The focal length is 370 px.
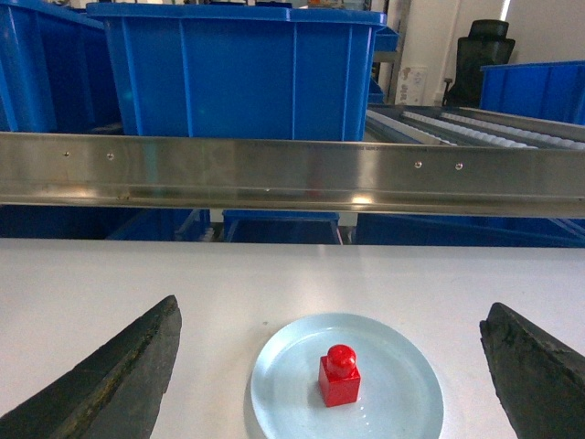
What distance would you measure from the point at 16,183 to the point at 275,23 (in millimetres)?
400

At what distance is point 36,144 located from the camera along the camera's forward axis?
1.518ft

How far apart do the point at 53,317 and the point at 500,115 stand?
1.21 metres

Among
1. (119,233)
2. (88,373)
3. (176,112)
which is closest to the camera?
(88,373)

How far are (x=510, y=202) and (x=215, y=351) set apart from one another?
456 millimetres

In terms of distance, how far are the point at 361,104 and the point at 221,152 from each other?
192 millimetres

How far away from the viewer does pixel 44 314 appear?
44.2 cm

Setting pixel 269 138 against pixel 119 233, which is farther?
pixel 119 233

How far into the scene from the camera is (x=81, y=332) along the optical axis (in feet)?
1.38

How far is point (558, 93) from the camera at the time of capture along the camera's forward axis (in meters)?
1.00

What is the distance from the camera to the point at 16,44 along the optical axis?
430 millimetres

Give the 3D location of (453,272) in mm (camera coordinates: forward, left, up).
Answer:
(556, -234, -67)

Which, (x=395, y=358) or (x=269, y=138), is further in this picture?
(x=269, y=138)

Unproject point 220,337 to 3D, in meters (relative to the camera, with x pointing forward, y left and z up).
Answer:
(0.420, 0.092, -0.126)

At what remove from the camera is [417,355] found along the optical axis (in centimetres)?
38.6

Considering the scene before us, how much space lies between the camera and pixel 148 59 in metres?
0.44

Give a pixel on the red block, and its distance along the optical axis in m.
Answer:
(341,378), 0.333 m

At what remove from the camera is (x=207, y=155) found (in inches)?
18.92
